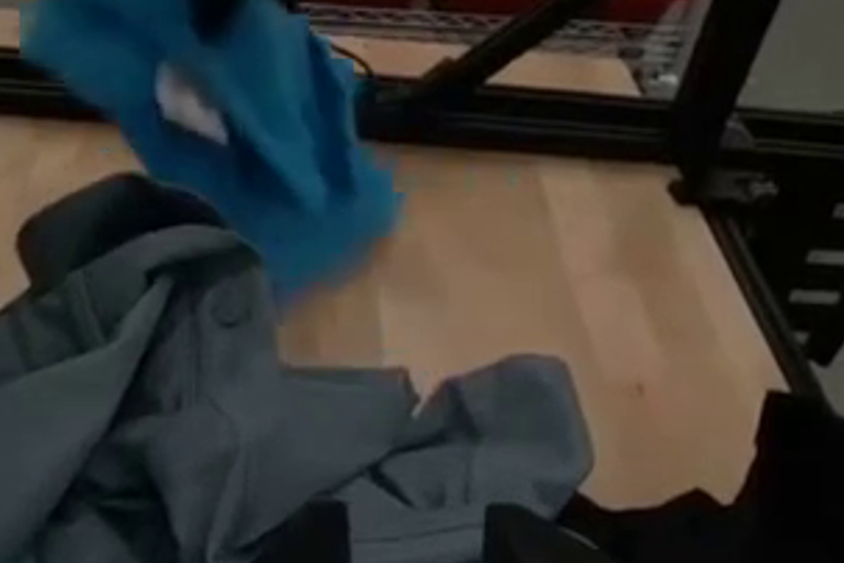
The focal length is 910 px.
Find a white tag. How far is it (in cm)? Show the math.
Position in the image: (185, 107)
Opposite edges: (156, 82), (227, 141)
Apparent span = √((227 − 156)² + (141 − 82)²) = 92 px
Physical span ≈ 4.5 cm
Distance = focal length × physical span / apparent span = 910 × 4.5 / 92 = 44.5 cm
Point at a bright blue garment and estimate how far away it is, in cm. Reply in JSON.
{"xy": [296, 188], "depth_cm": 50.3}
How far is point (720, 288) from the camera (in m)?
0.606
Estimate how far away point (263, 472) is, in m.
0.336
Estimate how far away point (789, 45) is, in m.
2.695
